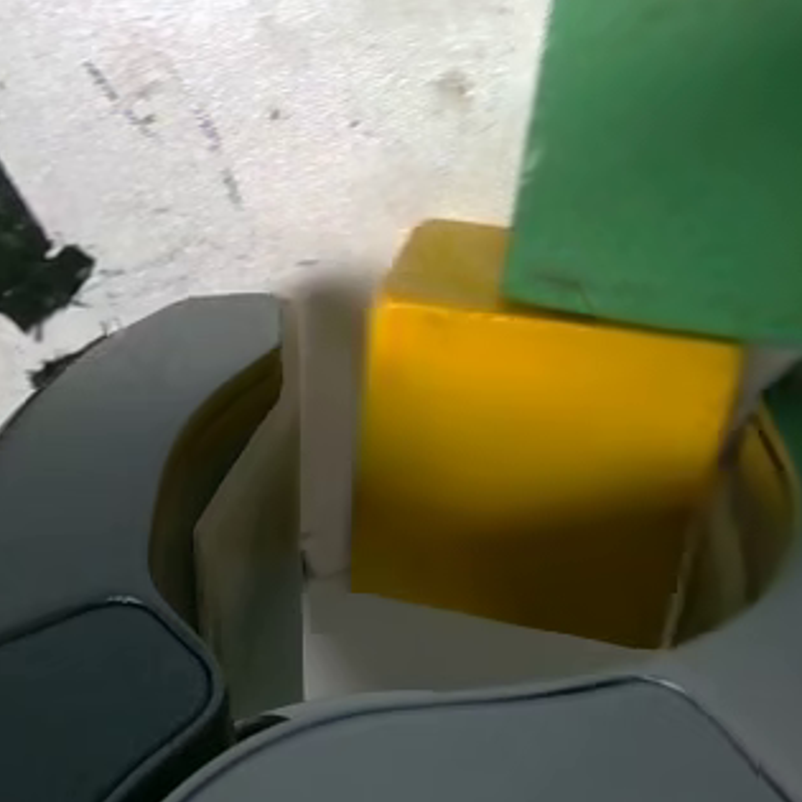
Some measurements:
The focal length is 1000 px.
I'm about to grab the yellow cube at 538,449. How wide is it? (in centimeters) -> 3.7
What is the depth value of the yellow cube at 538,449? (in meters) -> 0.105
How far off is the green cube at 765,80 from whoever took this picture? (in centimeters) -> 8.8
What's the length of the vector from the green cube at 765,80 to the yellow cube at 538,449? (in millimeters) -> 41
